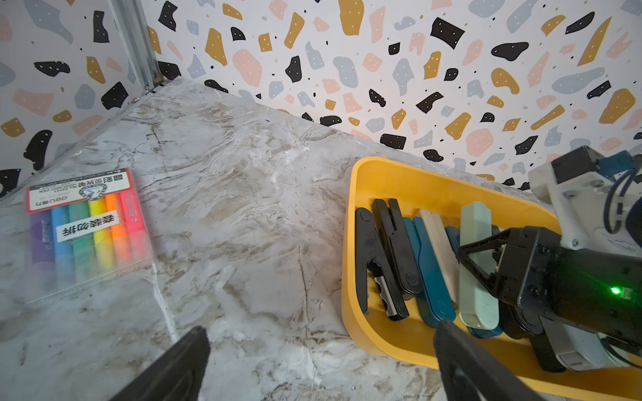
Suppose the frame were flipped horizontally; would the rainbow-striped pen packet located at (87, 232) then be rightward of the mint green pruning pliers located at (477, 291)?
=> Yes.
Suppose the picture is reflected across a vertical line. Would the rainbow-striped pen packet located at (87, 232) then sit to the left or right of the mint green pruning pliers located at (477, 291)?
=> Right.
